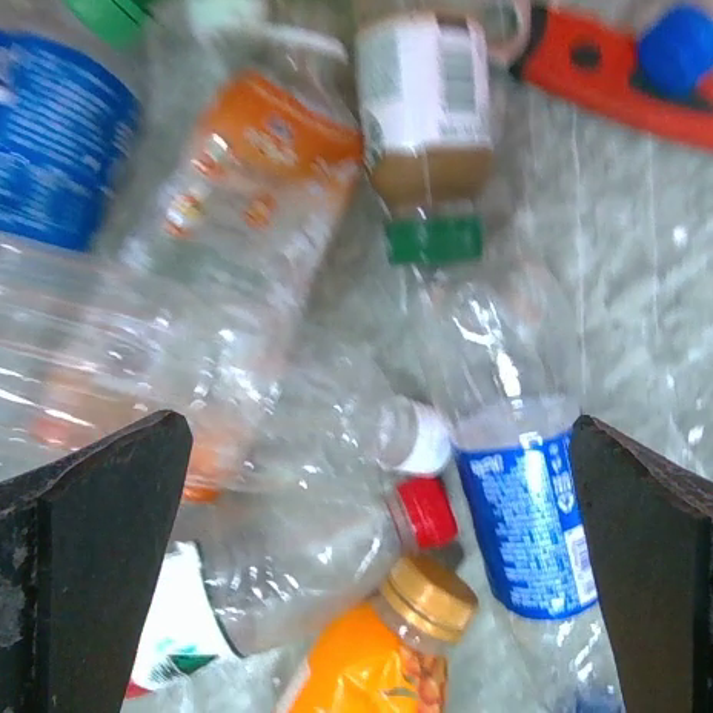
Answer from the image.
Drawing a vertical line through the red cap near 421,494, how many of the blue label near 28,151 and the red cap near 421,494 lie strictly to its left in the picture: none or one?

One

If I nudge the blue label near 28,151 horizontally to increase its separation from the gripper, does it move right or left?

Left

